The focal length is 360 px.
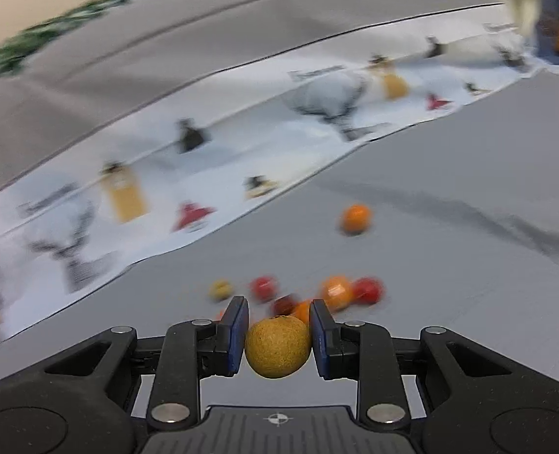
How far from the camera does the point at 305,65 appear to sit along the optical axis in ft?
2.309

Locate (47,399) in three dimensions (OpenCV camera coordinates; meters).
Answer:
(-0.044, 0.033, 0.053)

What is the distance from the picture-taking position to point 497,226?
415 mm

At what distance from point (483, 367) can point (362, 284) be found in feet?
1.082

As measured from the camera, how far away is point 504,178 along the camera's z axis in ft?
1.587

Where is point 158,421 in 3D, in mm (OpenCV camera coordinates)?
(-21, 34, 55)

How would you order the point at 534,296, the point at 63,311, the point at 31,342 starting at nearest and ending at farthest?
the point at 534,296, the point at 31,342, the point at 63,311

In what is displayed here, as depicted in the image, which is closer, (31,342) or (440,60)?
(31,342)

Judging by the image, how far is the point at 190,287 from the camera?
51.8 cm

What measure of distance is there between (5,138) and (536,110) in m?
1.127

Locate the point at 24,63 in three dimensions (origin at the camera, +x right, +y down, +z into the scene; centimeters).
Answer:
(-53.6, -34.0, 57.3)

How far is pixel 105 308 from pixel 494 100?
0.910m

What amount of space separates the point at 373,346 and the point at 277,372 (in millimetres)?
47

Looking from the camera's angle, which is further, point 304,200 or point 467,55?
point 467,55

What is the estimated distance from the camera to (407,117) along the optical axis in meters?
0.759

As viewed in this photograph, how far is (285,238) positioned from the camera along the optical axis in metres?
0.548

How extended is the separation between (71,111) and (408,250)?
648 mm

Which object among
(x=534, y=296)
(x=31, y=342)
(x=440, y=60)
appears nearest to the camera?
(x=534, y=296)

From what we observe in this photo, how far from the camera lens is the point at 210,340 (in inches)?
4.01

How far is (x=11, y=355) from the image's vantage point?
483 mm

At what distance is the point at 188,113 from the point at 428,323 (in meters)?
0.559

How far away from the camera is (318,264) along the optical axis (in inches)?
18.91

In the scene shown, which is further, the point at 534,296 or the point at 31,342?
the point at 31,342
